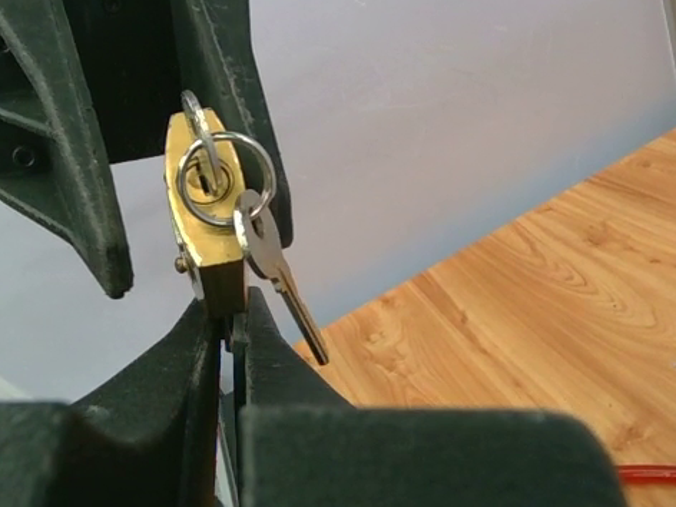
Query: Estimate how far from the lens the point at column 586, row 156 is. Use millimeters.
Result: 837 mm
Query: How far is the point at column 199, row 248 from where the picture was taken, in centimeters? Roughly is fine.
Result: 10 cm
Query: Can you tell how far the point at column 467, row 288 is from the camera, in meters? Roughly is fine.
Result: 0.72 m
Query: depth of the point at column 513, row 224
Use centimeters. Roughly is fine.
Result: 79 cm
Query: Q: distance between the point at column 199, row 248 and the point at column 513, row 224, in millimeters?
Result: 727 mm
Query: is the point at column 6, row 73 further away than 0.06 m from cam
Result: Yes
